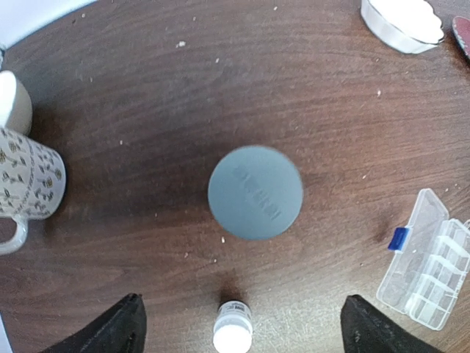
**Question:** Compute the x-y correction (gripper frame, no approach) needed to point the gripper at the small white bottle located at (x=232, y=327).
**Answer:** Move the gripper 1 centimetre left and 8 centimetres down.

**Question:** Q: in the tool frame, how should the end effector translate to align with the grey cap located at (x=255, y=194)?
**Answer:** It needs 1 centimetre right and 3 centimetres up.

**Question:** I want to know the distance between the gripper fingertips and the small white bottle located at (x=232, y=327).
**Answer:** Looks like 9 centimetres.

